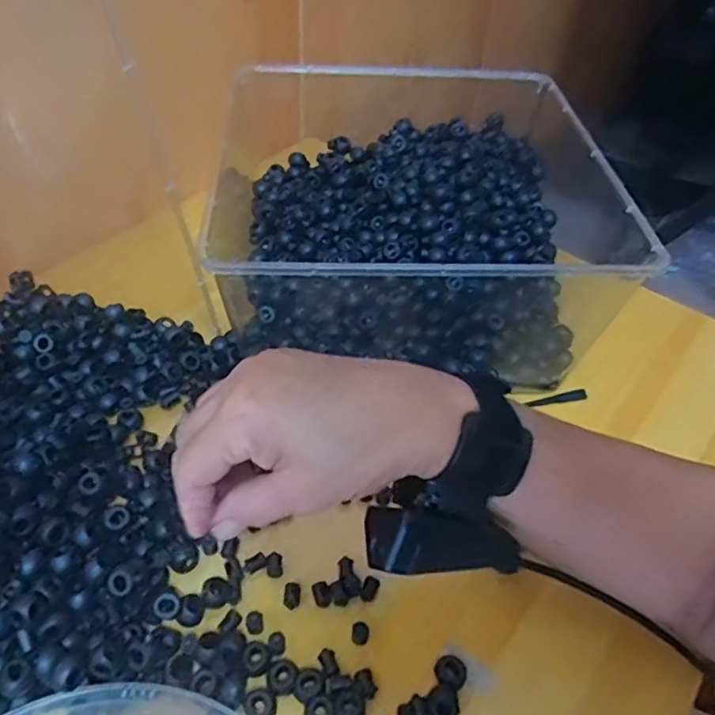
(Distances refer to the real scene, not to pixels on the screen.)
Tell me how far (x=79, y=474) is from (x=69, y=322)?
0.443ft

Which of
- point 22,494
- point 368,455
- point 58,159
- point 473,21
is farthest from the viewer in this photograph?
point 473,21

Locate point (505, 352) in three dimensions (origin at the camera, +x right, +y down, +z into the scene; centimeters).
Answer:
(11.9, -0.4, 50.7)

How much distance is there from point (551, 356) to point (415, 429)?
27.1 centimetres

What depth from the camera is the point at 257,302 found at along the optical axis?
1.711ft

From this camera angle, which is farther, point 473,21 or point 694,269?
point 694,269

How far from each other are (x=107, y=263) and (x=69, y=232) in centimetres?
4.8

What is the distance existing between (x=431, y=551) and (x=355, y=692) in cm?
10.5

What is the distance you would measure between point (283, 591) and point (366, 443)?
0.17m

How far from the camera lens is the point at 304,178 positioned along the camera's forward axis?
1.992ft

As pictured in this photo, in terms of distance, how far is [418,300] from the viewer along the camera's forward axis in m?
0.51

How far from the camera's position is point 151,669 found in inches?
13.21

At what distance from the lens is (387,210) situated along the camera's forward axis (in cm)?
54.8

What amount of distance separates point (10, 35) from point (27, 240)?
0.587ft

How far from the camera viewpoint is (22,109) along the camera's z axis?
56.9 centimetres

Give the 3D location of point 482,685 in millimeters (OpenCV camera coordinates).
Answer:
(70, 184, 352)

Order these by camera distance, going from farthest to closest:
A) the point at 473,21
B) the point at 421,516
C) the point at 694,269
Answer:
the point at 694,269
the point at 473,21
the point at 421,516

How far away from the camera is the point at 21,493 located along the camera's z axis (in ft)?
1.21

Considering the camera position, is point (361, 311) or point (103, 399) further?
point (361, 311)

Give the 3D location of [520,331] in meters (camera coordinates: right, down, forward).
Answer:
(0.136, -0.022, 0.523)

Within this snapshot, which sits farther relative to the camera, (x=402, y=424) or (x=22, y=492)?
(x=22, y=492)

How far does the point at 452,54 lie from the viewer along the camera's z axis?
3.558 feet

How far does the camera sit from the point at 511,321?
0.52 m
